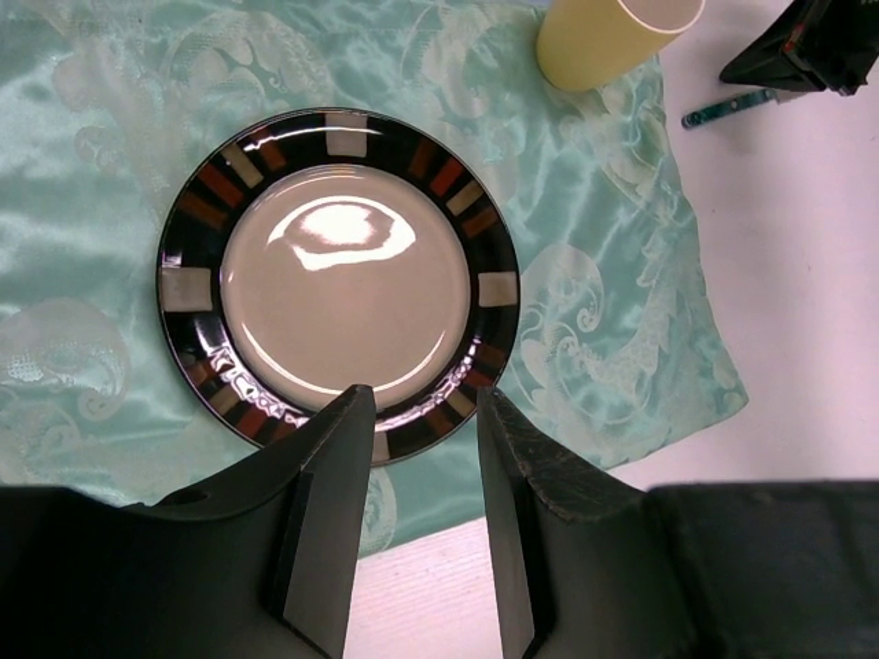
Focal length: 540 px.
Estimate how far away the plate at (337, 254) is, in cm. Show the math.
Physical size ≈ 22.3 cm
Edge pixels: (160, 254), (518, 310)
Apparent size = sqrt((518 - 160)^2 + (310 - 254)^2) = 362 px
Depth = focal length * physical size / apparent size = 540 * 22.3 / 362 = 33.3 cm
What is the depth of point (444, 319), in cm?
36.5
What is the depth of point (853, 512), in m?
0.033
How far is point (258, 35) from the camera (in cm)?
33.9
